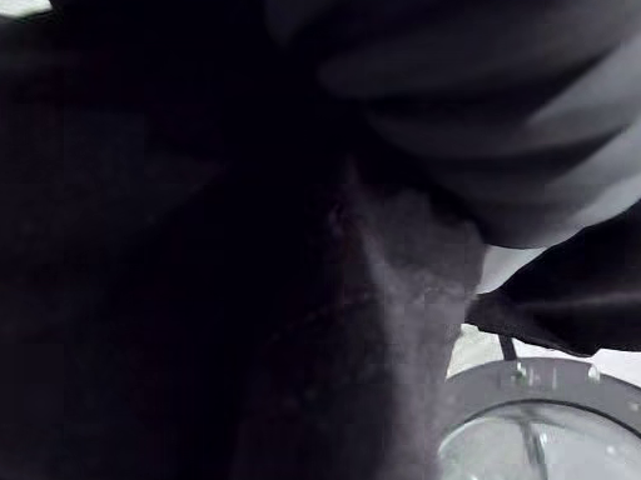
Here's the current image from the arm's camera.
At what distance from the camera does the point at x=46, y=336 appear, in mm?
64 millimetres.

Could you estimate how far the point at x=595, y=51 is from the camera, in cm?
4.3 centimetres.

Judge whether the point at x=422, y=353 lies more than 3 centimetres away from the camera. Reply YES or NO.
YES.

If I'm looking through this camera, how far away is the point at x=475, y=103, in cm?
5.2 centimetres.

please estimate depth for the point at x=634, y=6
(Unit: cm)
4.0 centimetres.

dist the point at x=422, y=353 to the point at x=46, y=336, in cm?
6.4 centimetres.

